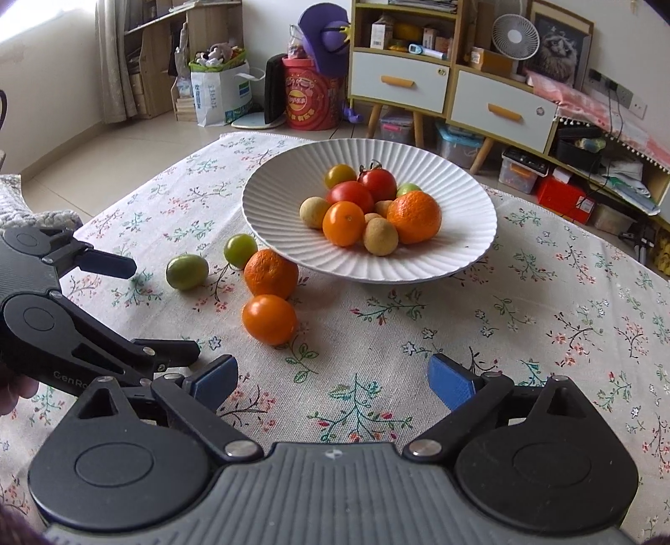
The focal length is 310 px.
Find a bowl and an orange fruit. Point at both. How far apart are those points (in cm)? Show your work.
Bowl: at (275, 192), depth: about 25.5 cm
Orange fruit: at (268, 273), depth: about 19.7 cm
Difference across the image: about 7.2 cm
Depth difference = 25.5 - 19.7 = 5.8 cm
Straight-line distance = sqrt(difference across the image^2 + depth difference^2) = sqrt(7.2^2 + 5.8^2) = 9.2 cm
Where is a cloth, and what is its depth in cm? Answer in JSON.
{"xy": [552, 299], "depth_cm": 22.1}
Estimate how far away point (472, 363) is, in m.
0.18
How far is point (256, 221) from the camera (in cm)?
21.3
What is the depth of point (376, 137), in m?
1.16
